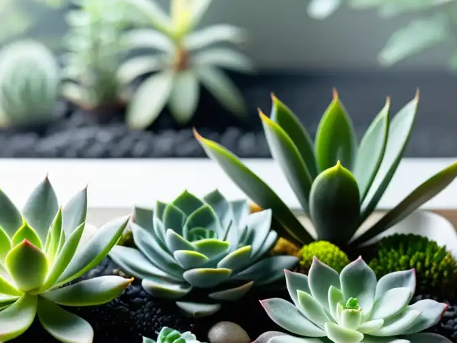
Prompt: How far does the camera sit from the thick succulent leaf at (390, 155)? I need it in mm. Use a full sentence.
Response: In camera coordinates, the thick succulent leaf at (390, 155) has a depth of 697 millimeters.

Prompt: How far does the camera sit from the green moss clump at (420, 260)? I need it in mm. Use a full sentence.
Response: In camera coordinates, the green moss clump at (420, 260) has a depth of 690 millimeters.

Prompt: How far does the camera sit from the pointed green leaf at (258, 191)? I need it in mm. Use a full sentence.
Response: In camera coordinates, the pointed green leaf at (258, 191) has a depth of 694 millimeters.

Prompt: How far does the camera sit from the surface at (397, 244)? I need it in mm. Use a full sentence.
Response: In camera coordinates, the surface at (397, 244) has a depth of 704 millimeters.

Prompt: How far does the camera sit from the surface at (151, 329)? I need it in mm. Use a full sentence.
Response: In camera coordinates, the surface at (151, 329) has a depth of 652 millimeters.

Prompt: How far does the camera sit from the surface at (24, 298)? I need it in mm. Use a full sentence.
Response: In camera coordinates, the surface at (24, 298) has a depth of 631 millimeters.

